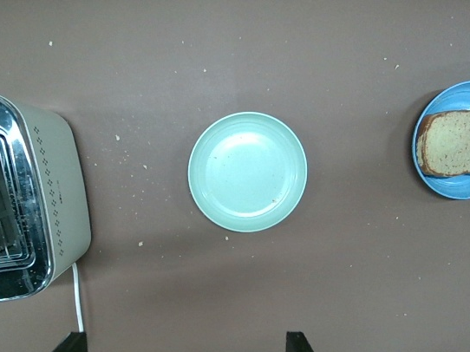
Query: To measure how far the toaster is from the gripper, holding the tape's zero end at the toaster, which way would the tape run as seen from the camera, right or left?
Result: right
Query: For someone standing behind the camera and looking the same way, is the toaster to their right or left?
Result: left
